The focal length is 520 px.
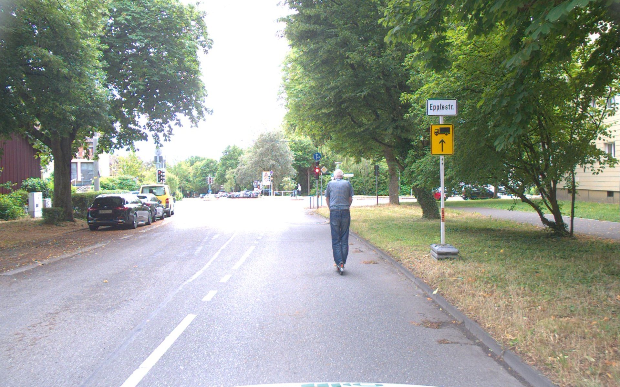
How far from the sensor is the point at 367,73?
17214mm

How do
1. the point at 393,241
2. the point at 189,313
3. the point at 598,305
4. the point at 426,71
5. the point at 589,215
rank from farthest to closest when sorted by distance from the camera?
the point at 589,215 > the point at 393,241 > the point at 426,71 > the point at 189,313 > the point at 598,305

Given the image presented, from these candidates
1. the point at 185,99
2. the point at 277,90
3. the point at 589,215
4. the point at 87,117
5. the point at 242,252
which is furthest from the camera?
the point at 277,90

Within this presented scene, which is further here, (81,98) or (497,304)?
(81,98)

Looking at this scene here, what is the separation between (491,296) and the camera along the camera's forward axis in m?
6.62

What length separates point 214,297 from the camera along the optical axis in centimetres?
740

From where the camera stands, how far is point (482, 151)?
1192cm

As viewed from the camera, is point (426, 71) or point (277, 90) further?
point (277, 90)

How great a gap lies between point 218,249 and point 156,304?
22.1 ft

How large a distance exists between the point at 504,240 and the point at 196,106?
15.4m

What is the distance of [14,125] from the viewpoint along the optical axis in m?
13.7

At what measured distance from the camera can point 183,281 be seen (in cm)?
882

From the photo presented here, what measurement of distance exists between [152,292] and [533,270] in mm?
5829

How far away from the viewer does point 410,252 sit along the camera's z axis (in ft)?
37.9

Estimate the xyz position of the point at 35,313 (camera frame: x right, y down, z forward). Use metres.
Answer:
(-3.51, 1.48, 6.55)

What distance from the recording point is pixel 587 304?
224 inches

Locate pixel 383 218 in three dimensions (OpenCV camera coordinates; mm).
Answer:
(2874, 1120, 22042)

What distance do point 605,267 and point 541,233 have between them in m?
6.06

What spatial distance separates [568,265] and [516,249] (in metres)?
2.62

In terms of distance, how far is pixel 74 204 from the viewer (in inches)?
960

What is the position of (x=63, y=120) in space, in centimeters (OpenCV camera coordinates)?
(-710, -187, 1472)

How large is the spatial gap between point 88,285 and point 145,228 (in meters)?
14.0

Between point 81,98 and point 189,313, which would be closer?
point 189,313
